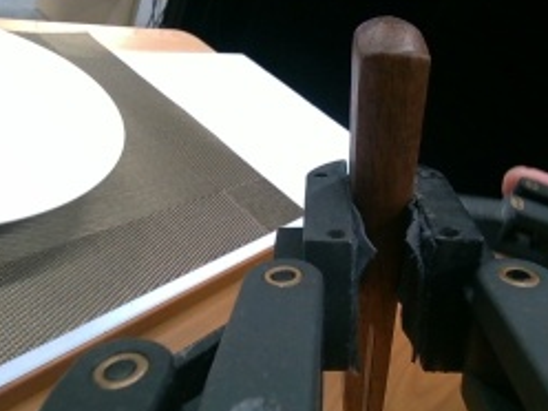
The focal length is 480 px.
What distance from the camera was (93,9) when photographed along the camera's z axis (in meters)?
1.964

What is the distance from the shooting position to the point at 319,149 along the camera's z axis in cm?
49.5

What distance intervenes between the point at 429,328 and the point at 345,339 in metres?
0.015

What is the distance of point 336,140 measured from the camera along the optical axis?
1.736 ft

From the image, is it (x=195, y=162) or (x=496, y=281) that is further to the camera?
(x=195, y=162)

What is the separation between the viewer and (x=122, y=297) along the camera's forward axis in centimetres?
25.9

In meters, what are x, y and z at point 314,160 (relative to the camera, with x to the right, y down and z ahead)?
(0.041, -0.045, 0.471)

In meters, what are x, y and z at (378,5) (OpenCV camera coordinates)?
(0.258, -0.489, 1.142)

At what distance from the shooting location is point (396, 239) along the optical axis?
0.309 ft

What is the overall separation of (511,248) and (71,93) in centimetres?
29.2

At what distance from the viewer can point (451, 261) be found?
0.252 feet

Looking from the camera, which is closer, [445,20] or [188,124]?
[188,124]

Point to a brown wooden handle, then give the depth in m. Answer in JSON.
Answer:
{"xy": [387, 98], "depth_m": 0.083}

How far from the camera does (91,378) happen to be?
0.059m

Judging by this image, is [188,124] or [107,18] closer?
[188,124]

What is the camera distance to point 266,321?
6.4cm

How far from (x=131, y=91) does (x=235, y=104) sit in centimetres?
10.8

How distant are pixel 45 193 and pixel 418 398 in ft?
0.756
